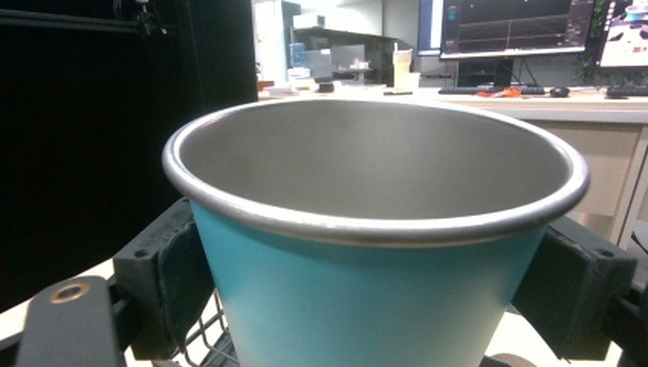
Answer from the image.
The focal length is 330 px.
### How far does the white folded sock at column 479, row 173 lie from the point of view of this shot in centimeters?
I don't see the white folded sock anywhere in the frame.

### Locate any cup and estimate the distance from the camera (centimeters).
column 367, row 282, 4.7 cm

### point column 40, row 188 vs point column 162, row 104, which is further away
It's point column 162, row 104.

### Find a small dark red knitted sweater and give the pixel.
I don't see any small dark red knitted sweater in this image.

